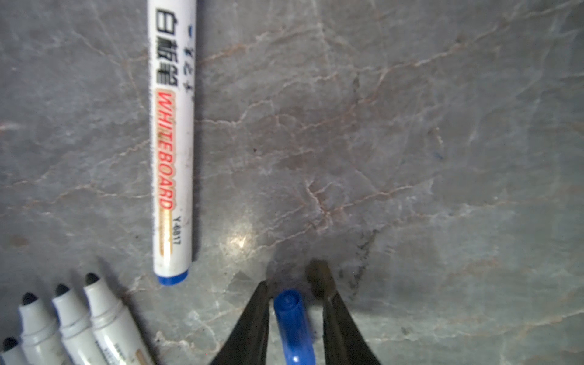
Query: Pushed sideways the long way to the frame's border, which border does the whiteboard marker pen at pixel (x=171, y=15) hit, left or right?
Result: Right.
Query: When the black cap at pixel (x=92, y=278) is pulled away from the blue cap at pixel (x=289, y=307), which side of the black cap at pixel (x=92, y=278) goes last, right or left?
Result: Right.
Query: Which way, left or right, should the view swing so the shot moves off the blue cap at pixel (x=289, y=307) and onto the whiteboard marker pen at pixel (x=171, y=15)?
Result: Left.
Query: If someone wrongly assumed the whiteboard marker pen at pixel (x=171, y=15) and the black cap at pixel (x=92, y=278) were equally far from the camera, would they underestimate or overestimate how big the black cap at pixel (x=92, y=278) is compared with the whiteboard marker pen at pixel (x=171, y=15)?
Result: Underestimate.
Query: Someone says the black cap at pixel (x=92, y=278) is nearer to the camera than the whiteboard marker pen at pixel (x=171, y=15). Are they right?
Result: No.
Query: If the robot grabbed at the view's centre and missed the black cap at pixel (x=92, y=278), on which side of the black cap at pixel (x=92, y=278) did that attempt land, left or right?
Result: Right.
